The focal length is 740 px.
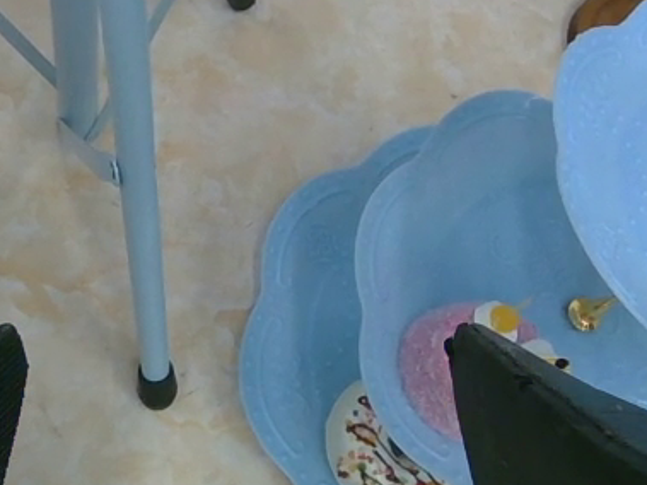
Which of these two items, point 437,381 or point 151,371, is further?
point 151,371

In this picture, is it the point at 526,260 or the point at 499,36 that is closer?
the point at 526,260

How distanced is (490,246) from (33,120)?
25.3 cm

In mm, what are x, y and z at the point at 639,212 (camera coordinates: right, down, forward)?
(88, -8, 220)

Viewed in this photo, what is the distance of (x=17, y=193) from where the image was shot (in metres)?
0.380

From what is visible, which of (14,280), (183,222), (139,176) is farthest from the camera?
(183,222)

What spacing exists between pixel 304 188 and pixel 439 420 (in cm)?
16.5

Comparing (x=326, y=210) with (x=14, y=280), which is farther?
(x=326, y=210)

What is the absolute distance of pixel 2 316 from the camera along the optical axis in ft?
1.170

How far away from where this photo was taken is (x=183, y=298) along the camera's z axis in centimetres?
38.6

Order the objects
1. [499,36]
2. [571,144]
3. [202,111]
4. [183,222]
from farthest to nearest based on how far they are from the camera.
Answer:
[499,36] > [202,111] > [183,222] > [571,144]

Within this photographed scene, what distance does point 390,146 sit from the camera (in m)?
0.430

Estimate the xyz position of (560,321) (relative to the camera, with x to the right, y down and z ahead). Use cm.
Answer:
(9.8, 3.3, 32.1)

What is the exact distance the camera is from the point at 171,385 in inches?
13.94

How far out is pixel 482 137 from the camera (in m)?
0.321

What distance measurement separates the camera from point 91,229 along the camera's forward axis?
1.261ft

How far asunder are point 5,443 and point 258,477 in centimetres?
24.9

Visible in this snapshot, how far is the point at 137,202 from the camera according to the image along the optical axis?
0.836 feet

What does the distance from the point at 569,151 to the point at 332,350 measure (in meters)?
0.203

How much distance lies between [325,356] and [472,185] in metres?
0.125

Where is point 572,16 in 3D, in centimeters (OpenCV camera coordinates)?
(16.7, -15.3, 52.2)

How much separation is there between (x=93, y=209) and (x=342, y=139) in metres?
0.153

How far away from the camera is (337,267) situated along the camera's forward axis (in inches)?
16.00
